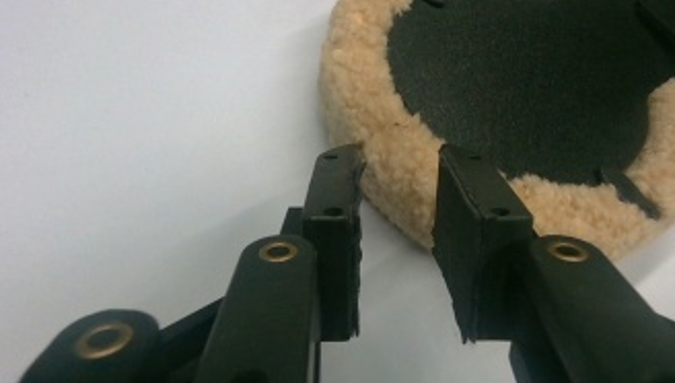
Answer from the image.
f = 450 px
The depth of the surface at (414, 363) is 0.121 m.
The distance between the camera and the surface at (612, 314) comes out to 0.058 m.
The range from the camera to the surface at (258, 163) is 0.147 m.
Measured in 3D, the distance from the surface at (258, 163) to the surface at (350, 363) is 0.068 m.
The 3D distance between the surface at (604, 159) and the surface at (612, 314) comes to 0.089 m.
